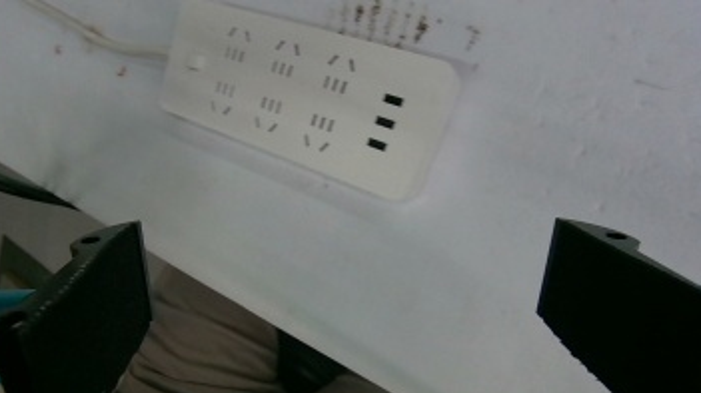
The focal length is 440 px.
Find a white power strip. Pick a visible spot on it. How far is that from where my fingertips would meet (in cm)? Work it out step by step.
Where the fingertips would meet: at (335, 264), depth: about 11.2 cm
White power strip: at (334, 100), depth: about 28.0 cm
Forward = object depth - fingertip depth = 28.0 - 11.2 = 16.8 cm
Right of the fingertips: about 1.3 cm
Down from the fingertips: about -9.6 cm
Straight-line distance = sqrt(forward^2 + right^2 + down^2) = sqrt(16.8^2 + 1.3^2 + (-9.6)^2) = 19.4 cm
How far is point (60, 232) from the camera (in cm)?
143.9
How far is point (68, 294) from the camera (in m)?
0.070
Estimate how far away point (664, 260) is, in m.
0.235
